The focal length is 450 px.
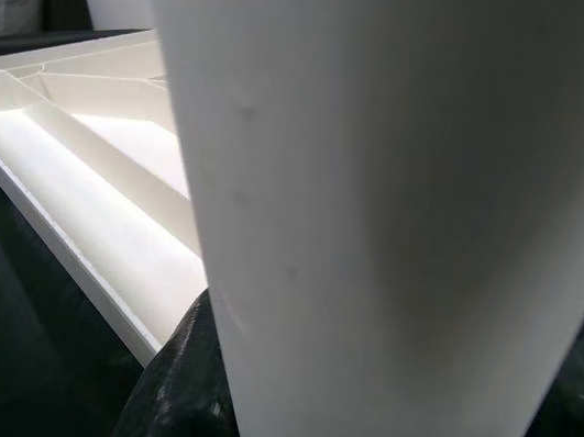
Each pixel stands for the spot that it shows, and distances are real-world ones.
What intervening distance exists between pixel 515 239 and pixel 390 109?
26mm

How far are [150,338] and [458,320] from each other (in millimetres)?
107

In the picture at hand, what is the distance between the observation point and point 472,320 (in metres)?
0.060

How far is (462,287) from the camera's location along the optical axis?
58 mm

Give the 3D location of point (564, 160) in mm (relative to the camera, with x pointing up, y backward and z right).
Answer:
(8, -60, 38)

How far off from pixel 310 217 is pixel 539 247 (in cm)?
3.4

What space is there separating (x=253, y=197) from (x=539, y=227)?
4.1 centimetres

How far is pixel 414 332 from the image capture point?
0.060 metres

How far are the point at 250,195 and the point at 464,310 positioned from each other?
33 mm

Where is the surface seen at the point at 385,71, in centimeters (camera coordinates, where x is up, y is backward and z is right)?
(1.6, -4.8, 1.0)

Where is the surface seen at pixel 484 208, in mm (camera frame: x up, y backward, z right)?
(1, -55, 24)

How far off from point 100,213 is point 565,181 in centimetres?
19.4

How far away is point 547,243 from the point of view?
0.063 meters

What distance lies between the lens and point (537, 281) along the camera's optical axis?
0.210 ft

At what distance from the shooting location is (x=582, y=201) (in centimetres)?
7.3

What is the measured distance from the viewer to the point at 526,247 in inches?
2.38

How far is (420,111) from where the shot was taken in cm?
4.9

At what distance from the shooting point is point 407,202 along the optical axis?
0.174 ft
